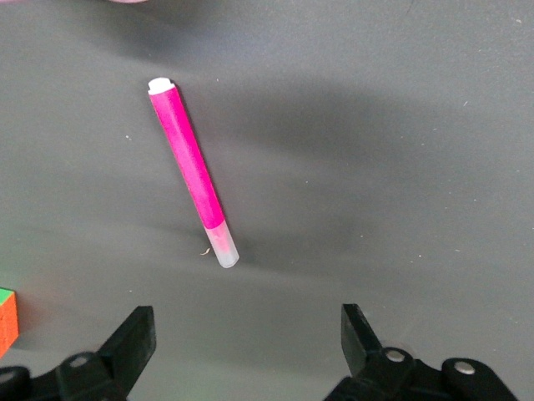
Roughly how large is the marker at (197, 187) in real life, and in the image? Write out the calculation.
Physical size ≈ 13.3 cm
Endpoints: (158, 78), (227, 267)
Apparent size = sqrt((227 - 158)^2 + (267 - 78)^2) = 201 px
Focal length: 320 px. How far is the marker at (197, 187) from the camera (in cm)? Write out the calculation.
Depth = focal length * physical size / apparent size = 320 * 13.3 / 201 = 21.2 cm
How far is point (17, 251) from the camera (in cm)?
24.7
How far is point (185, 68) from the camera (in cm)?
18.2
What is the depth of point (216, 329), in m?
0.290
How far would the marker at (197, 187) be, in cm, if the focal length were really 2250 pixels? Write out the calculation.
Depth = focal length * physical size / apparent size = 2250 * 13.3 / 201 = 148.9 cm
